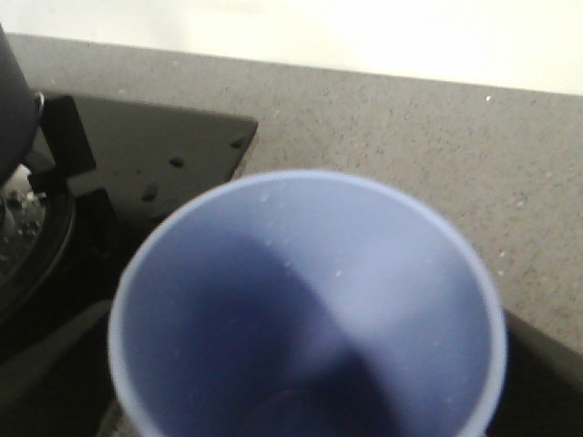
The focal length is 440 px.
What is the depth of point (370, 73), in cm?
39.8
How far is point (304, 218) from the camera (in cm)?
11.8
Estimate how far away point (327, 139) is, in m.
0.328
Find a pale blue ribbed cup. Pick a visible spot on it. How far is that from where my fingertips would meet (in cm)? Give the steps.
Where the fingertips would meet: pixel (297, 330), depth ≈ 11.7 cm
Pale blue ribbed cup: pixel (302, 302), depth ≈ 13.7 cm
Forward = object depth − fingertip depth = 13.7 − 11.7 = 2.0 cm
Right of the fingertips ≈ 0.2 cm
Down from the fingertips ≈ -0.3 cm
Total distance = √(forward² + right² + down²) = √(2.0² + 0.2² + (-0.3)²) = 2.0 cm
